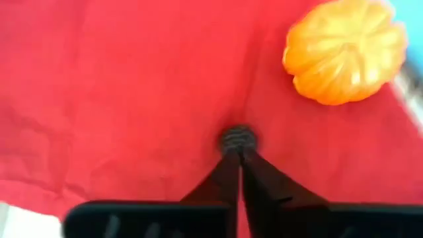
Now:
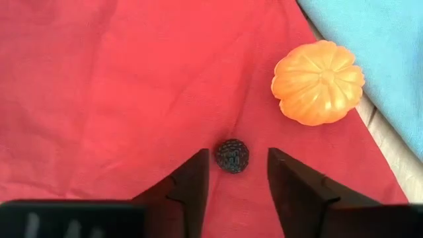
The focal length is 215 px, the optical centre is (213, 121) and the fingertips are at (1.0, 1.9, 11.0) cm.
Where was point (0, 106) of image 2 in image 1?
out of view
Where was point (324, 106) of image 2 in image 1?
[350, 80]
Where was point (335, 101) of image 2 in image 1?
[365, 73]
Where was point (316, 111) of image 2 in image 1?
[339, 87]
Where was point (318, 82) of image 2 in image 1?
[343, 50]
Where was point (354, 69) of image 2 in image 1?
[393, 27]
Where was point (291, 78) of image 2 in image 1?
[308, 47]
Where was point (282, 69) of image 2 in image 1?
[296, 36]
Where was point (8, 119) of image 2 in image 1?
out of view
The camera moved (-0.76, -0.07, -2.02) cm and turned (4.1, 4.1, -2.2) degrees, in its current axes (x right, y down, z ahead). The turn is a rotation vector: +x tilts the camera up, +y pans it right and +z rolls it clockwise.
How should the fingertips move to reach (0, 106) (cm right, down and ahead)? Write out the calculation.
In image 1: out of view, so can't triangulate
Depth ~ 14.4 cm
Right of the camera ~ -14.5 cm
Down from the camera ~ -1.0 cm
From the fingertips = (right, down, depth) - fingertips = (-14.5, -1.0, 14.4) - (1.0, 1.9, 11.0) = (-15.5, -2.9, 3.4) cm
If I closed now, would that point be between the fingertips? no
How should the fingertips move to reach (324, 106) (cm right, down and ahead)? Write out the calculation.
In image 1: (350, 80)
Lens distortion: small
With the camera's turn undone = (350, 80) rotated by (-4.1, -4.1, 2.2) degrees = (329, 102)
Disparity in x = 329 - 324 = 5 px, too small to triangulate
Depth ~ 11.7 cm
Right of the camera = (x - centre x) * depth / focal length = (324 - 213) * 11.7 / 215 = 6.0 cm
Down from the camera = (y - centre y) * depth / focal length = (106 - 121) * 11.7 / 215 = -0.8 cm
From the fingertips = (right, down, depth) - fingertips = (6.0, -0.8, 11.7) - (1.0, 1.9, 11.0) = (5.0, -2.7, 0.7) cm
If I closed now, would that point be between the fingertips? no
